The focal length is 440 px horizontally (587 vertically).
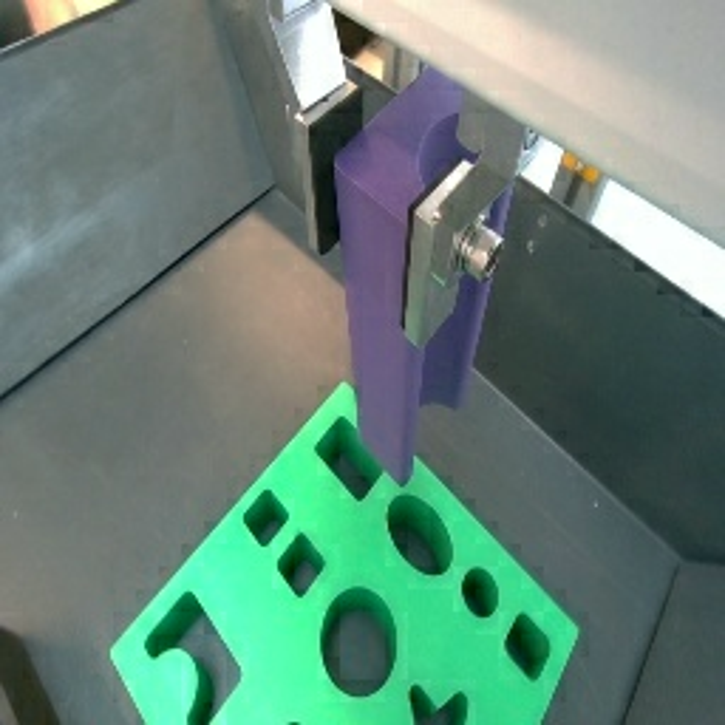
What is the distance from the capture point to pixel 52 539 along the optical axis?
14.69 inches

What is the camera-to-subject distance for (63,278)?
1.484 feet

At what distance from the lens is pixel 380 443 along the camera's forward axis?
0.763 ft

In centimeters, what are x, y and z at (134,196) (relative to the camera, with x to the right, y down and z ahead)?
(-24.5, -13.9, 49.0)

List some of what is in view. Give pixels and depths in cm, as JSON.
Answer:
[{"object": "board", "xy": [244, 610], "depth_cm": 30.9}]

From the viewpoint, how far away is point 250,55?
52.8 cm

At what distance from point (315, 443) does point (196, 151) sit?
329 millimetres

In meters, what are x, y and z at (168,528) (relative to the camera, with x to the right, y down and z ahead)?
(-0.161, 0.108, 0.382)

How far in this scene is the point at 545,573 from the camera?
376 millimetres

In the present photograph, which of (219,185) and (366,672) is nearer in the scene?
(366,672)

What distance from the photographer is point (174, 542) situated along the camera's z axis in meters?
0.377

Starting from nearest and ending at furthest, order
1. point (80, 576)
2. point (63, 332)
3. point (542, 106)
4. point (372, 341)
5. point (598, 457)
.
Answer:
point (542, 106) < point (372, 341) < point (80, 576) < point (598, 457) < point (63, 332)

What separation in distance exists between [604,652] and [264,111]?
1.809ft

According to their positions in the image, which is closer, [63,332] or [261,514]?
[261,514]

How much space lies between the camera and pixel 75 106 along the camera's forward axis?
457 mm

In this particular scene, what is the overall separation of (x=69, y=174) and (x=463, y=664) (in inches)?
19.76

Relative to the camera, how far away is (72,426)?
421 millimetres

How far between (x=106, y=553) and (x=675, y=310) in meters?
0.469
